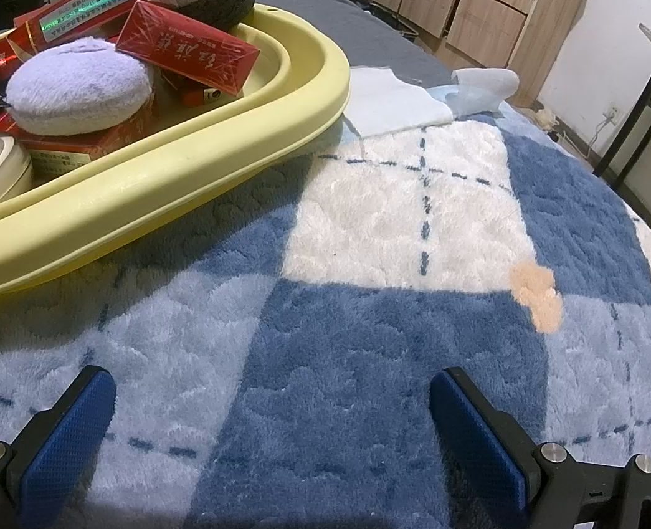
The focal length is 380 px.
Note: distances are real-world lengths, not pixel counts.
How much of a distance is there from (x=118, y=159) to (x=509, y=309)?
5.73 inches

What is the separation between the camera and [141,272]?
0.12 meters

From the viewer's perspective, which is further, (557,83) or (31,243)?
(557,83)

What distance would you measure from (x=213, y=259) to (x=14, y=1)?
0.39m

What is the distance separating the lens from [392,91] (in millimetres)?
212

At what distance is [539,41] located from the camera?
4.091 feet

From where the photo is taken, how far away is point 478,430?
0.09 m

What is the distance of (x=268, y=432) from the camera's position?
0.10m

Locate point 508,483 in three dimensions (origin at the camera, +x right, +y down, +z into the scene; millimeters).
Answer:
(42, 47, 67)

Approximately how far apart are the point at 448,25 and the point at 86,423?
1878 mm

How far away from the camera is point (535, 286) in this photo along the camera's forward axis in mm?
139

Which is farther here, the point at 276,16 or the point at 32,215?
the point at 276,16

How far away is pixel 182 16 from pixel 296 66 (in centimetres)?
7.3

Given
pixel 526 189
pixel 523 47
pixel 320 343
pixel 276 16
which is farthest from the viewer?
pixel 523 47

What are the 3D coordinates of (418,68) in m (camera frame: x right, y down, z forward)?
(0.075, -0.147, 0.258)

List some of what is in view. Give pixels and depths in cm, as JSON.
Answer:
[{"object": "plaid blanket", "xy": [362, 334], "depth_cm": 11.8}]

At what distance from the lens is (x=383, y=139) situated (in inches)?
7.08

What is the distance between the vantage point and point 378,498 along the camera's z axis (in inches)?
3.51
